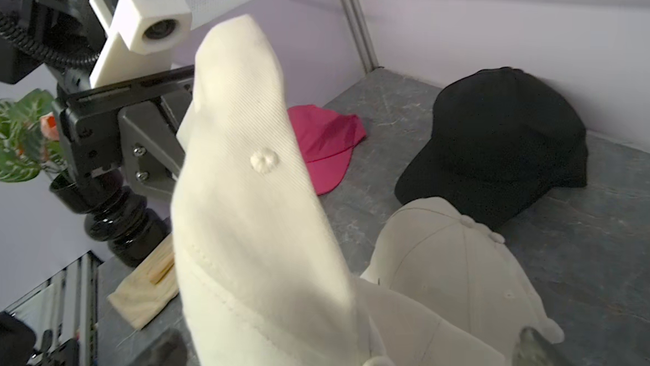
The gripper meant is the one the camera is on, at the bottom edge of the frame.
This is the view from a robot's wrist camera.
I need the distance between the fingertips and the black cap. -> About 369 millimetres.
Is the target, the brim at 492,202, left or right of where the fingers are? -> Right.
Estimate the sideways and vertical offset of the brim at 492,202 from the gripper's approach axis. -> Right: 173 millimetres / down: 172 millimetres.
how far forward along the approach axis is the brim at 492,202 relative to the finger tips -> About 308 millimetres.
